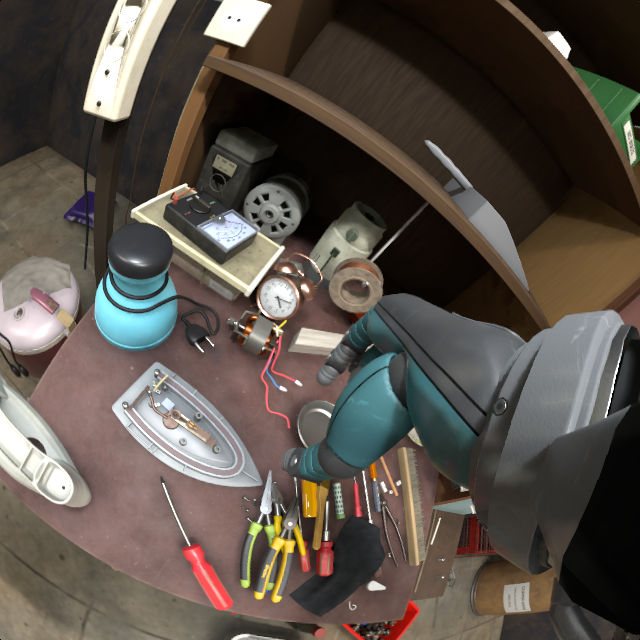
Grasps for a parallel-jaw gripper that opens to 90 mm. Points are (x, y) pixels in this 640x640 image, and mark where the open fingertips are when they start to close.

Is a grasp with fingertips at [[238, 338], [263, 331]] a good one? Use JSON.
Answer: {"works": false, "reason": "too_narrow"}

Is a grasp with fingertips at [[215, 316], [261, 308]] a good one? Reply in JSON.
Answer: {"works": false, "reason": "slips"}

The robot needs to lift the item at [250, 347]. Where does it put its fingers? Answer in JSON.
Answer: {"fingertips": [[227, 344], [274, 331]]}

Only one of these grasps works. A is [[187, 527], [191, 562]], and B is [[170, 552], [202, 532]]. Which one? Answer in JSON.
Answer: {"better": "B", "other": "too_narrow"}

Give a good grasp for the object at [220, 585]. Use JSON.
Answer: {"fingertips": [[171, 551], [206, 539]]}

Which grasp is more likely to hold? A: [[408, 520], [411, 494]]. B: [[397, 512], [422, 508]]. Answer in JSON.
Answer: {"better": "B", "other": "too_narrow"}

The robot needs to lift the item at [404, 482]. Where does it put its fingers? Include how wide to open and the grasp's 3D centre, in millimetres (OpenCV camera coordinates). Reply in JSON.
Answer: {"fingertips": [[394, 501], [422, 499]], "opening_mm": 77, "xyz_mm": [158, 318, 389]}

